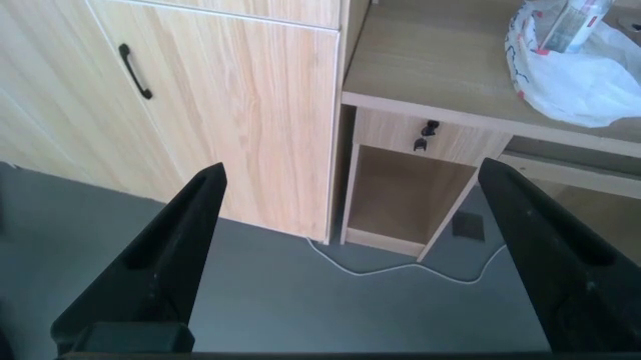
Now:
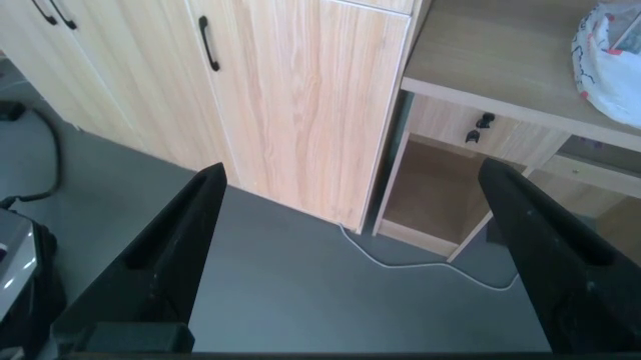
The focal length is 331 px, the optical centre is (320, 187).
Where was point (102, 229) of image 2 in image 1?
[53, 273]
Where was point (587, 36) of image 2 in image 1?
[517, 36]
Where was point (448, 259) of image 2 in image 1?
[417, 259]
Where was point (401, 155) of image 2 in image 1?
[354, 167]
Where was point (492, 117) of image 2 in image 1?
[436, 124]
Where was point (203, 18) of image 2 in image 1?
[124, 46]
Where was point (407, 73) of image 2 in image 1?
[346, 87]
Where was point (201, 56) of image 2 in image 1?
[130, 84]
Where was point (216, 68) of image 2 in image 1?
[149, 96]
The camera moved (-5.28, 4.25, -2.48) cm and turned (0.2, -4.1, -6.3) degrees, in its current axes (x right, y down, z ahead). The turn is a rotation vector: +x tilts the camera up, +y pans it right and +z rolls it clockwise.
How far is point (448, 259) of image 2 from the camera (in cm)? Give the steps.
Match in image 1: (417, 259)
Lens distortion: small
With the camera's turn undone = (417, 259) rotated by (-0.2, 4.1, 6.3) degrees = (435, 274)
Parallax in y = 274 - 259 = 15 px
Pixels from centre = 274 - 187 = 87 px
Depth = (focal length * move down - pixels from centre * move ahead) / parallax = (331 * 4.25 - 87 * (-2.48)) / 15 = (1406.75 - (-215.76)) / 15 = 1622.51 / 15 = 108.2 cm
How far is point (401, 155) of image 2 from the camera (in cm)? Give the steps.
Match in image 1: (354, 167)
Lens distortion: small
With the camera's turn undone = (354, 167) rotated by (-0.2, 4.1, 6.3) degrees = (380, 173)
Parallax in x = 380 - 401 = -21 px
Pixels from centre = 380 - 320 = 60 px
Depth = (focal length * move right - pixels from centre * move ahead) / parallax = (331 * (-5.28) - 60 * (-2.48)) / (-21) = (-1747.68 - (-148.8)) / (-21) = -1598.88 / (-21) = 76.1 cm
